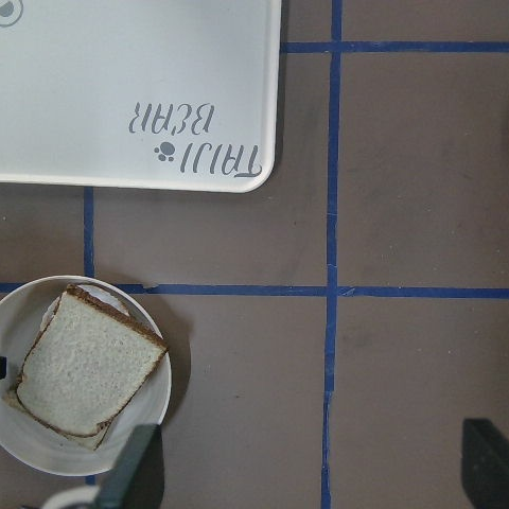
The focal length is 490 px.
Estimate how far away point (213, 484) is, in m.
0.510
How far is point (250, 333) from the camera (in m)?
0.499
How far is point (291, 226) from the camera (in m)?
0.491
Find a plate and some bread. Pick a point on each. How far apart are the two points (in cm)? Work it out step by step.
Plate: pixel (7, 333), depth ≈ 49.5 cm
Bread: pixel (92, 355), depth ≈ 46.0 cm
Offset across the image ≈ 10.0 cm
Depth offset = 49.5 - 46.0 = 3.5 cm
Straight-line distance = sqrt(offset across the image^2 + depth offset^2) = sqrt(10.0^2 + 3.5^2) = 10.6 cm
